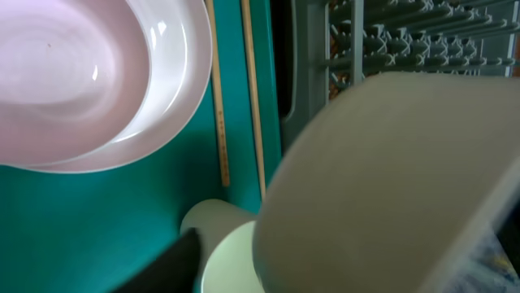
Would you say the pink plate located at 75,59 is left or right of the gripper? left
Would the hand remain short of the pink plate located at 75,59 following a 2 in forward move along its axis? yes
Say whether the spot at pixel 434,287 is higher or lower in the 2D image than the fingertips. lower
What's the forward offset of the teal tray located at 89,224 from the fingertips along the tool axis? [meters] about 0.087 m
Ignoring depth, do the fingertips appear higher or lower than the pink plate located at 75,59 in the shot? lower
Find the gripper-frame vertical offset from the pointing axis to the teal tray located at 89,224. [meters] 0.073 m down
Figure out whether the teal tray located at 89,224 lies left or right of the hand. left
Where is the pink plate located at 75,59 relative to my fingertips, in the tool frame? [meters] 0.130 m left, 0.046 m up and 0.121 m forward
